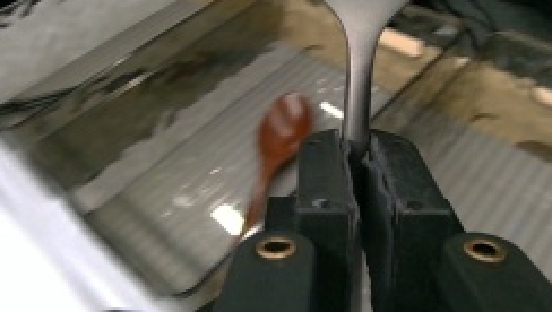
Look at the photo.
Question: Between point (157,254) and point (21,39), what's closest to the camera?
Answer: point (157,254)

Question: Between point (406,231) and the spoon @ (279,127), what's closest to the camera?
Answer: point (406,231)

Question: Between point (469,191) and point (528,21), what's closest to the camera?
Answer: point (469,191)

Question: Between point (440,3) and point (213,130), what's closest to the camera?
Answer: point (213,130)

Question: Distance, point (469,191) to the spoon @ (279,127)?
Answer: 5.6 in

